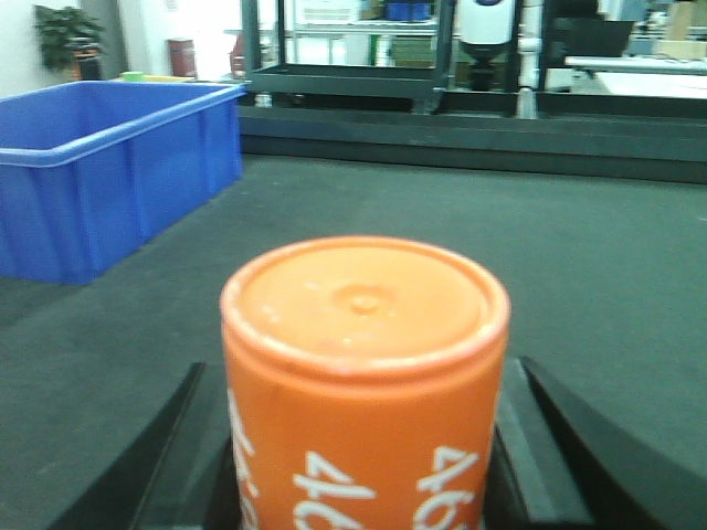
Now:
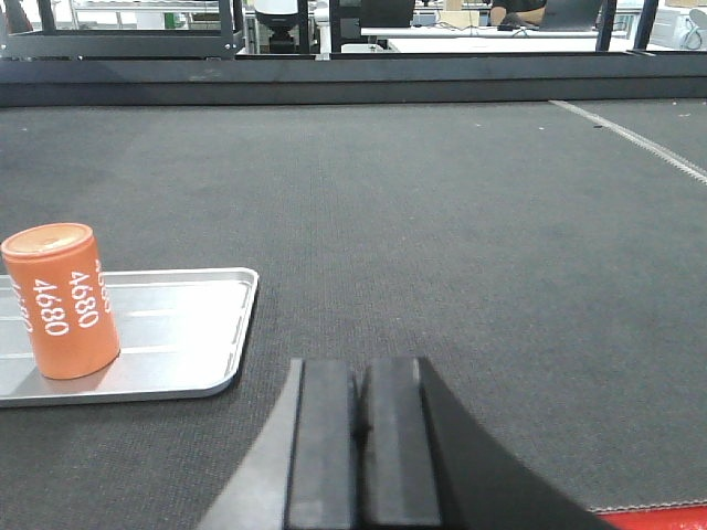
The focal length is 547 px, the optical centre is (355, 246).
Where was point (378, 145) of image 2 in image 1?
[591, 235]
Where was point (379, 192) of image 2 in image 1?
[593, 301]
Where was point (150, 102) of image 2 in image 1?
[372, 159]
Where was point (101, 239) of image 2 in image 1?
hidden
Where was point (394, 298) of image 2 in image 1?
hidden
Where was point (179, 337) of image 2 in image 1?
hidden
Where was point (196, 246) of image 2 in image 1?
hidden
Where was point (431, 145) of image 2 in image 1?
[649, 242]
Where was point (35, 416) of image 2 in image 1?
hidden
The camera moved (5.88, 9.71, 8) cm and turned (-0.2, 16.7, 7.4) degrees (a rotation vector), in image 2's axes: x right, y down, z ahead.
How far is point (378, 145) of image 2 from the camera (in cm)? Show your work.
Same point in image 1: (591, 235)
Lens distortion: small
With the camera's turn undone = (591, 235) rotated by (0.2, -16.7, -7.4) degrees = (416, 216)
Shift in y = 216 − 145 = 71 px
Pixels from centre = 216 − 246 = -30 px
Depth = (focal length × move down − pixels from centre × move ahead) / shift = (547 × 9.71 − (-30) × 8) / 71 = (5311.37 − (-240)) / 71 = 5551.37 / 71 = 78.2 cm
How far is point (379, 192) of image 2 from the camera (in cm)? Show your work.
Same point in image 1: (593, 301)
Lens distortion: small
With the camera's turn undone = (593, 301) rotated by (0.2, -16.7, -7.4) degrees = (425, 276)
Shift in y = 276 − 192 = 84 px
Pixels from centre = 276 − 246 = 30 px
Depth = (focal length × move down − pixels from centre × move ahead) / shift = (547 × 9.71 − 30 × 8) / 84 = (5311.37 − 240) / 84 = 5071.37 / 84 = 60.4 cm
